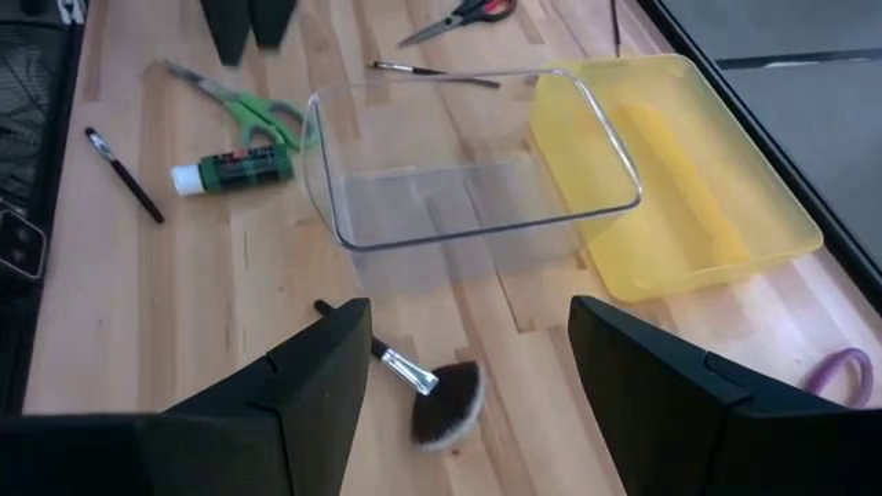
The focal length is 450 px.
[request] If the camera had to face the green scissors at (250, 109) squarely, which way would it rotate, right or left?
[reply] Left
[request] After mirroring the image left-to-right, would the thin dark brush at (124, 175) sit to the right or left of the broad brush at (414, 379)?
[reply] Right
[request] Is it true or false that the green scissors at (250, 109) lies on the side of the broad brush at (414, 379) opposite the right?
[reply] True
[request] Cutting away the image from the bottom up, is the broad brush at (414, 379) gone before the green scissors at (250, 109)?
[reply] Yes
